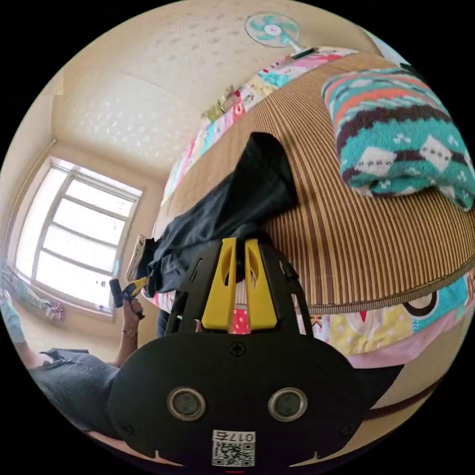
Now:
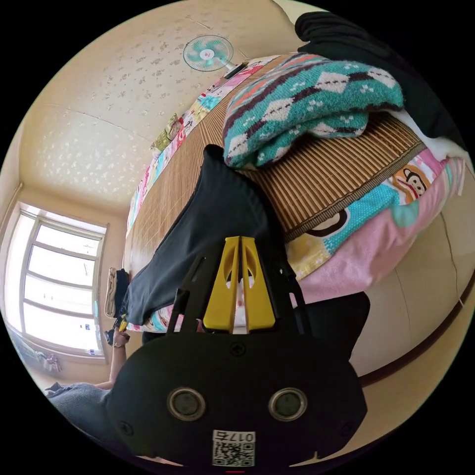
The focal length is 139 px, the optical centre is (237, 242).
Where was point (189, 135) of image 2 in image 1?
[251, 110]
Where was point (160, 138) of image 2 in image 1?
[212, 108]
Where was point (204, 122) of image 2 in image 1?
[272, 100]
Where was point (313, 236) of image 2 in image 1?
[407, 312]
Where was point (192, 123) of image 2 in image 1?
[253, 97]
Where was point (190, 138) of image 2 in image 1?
[253, 113]
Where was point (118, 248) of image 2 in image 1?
[151, 213]
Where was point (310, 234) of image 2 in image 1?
[406, 309]
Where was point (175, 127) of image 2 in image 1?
[230, 99]
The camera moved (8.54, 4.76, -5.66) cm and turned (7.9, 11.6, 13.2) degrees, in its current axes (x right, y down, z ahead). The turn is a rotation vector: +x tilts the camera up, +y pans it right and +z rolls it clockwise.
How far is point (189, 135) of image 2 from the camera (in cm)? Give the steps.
Same point in image 1: (251, 110)
Lens distortion: too large to triangulate
Depth ~ 56.2 cm
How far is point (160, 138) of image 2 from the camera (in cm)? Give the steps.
Same point in image 1: (212, 108)
Lens distortion: too large to triangulate
Depth ~ 88.4 cm
